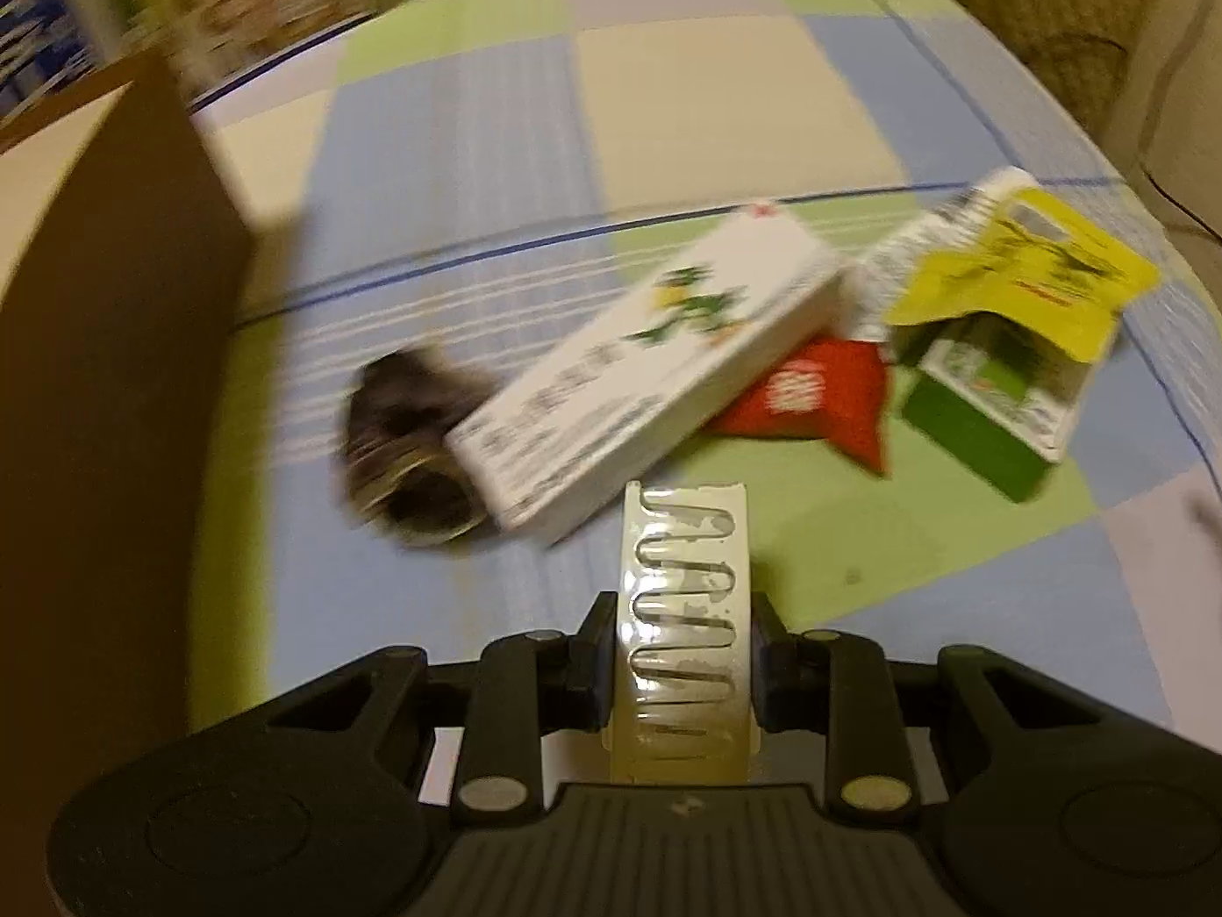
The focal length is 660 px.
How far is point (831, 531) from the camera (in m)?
0.198
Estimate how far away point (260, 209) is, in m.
0.253
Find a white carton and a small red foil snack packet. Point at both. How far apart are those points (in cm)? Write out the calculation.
White carton: pixel (669, 352), depth ≈ 17.9 cm
Small red foil snack packet: pixel (831, 388), depth ≈ 19.8 cm
Difference across the image ≈ 5.0 cm
Depth difference = 19.8 - 17.9 = 1.9 cm
Distance = sqrt(difference across the image^2 + depth difference^2) = sqrt(5.0^2 + 1.9^2) = 5.3 cm
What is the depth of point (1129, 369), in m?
0.234
